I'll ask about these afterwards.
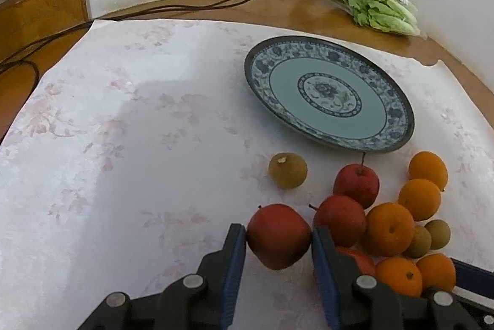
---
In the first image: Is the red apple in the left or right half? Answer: Right
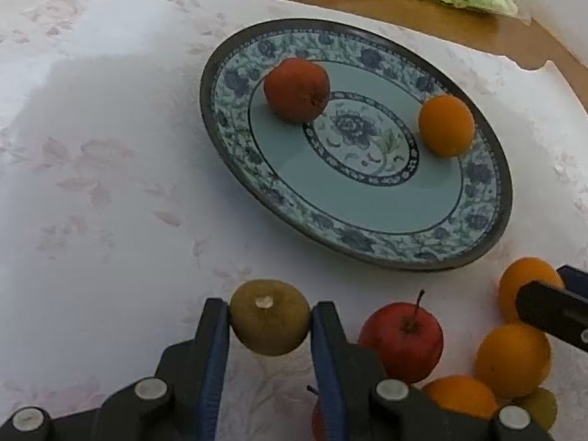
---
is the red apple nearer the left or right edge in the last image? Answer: Right
